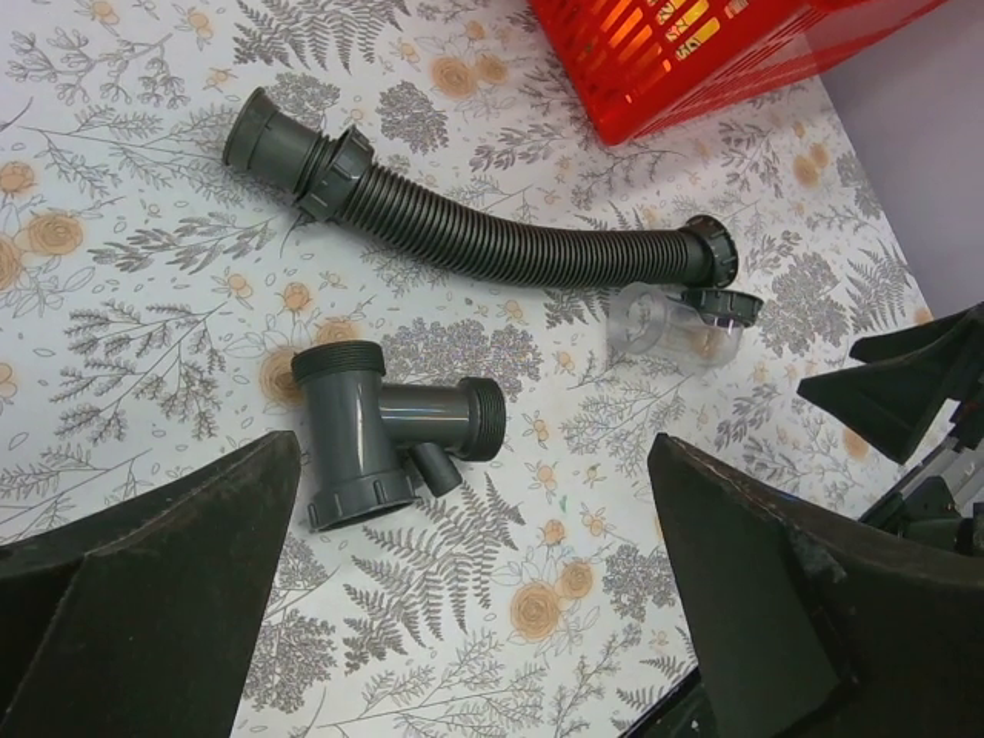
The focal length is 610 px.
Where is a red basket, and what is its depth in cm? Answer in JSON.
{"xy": [651, 65], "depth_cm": 47.6}
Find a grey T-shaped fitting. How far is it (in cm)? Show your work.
Pixel: (366, 422)
Edges: (312, 438), (505, 416)
Span in the image = √((505 - 312)² + (438 - 416)²) = 194 px
Actual span ≈ 12.0 cm
Distance = focal length × actual span / span in the image = 610 × 12.0 / 194 = 37.7 cm
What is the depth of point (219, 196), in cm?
40.1
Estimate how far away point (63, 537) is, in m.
0.084
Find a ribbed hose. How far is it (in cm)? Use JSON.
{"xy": [452, 237], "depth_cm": 42.2}
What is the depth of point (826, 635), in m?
0.075
